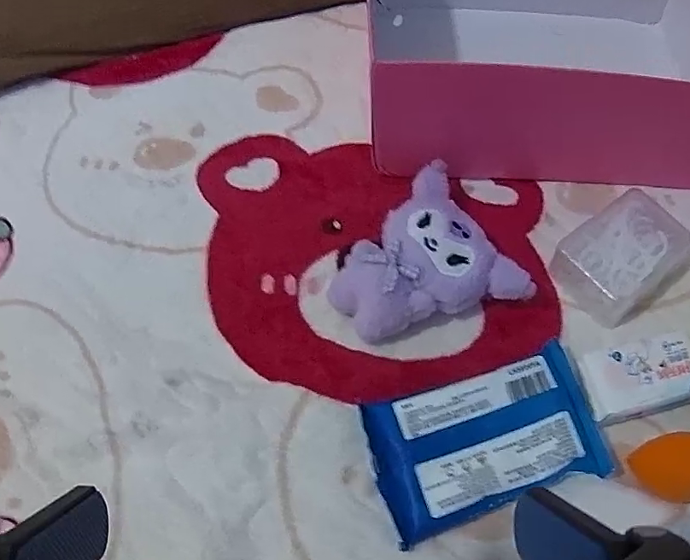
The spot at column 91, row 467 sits 293 mm from the camera.
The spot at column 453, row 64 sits 310 mm from the camera.
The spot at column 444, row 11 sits 482 mm from the camera.
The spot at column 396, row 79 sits 317 mm from the camera.
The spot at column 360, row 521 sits 281 mm from the camera.
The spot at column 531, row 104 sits 335 mm from the camera.
